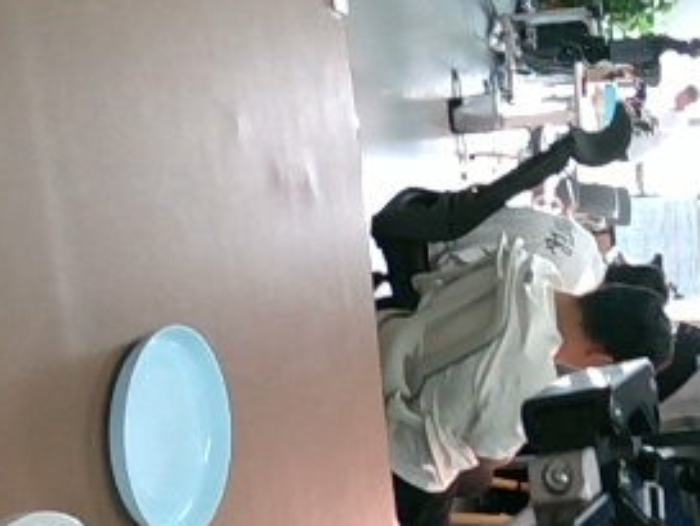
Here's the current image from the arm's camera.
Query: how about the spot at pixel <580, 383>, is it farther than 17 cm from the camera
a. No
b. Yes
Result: b.
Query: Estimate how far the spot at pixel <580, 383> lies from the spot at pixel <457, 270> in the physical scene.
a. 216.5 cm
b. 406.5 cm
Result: a.
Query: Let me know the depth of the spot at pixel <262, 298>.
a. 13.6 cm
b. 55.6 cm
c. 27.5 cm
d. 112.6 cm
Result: d.
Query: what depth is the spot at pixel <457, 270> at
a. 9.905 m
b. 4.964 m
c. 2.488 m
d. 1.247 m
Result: c.
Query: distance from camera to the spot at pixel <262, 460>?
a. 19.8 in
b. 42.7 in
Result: b.
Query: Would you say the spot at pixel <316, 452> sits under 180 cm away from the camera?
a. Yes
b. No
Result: a.
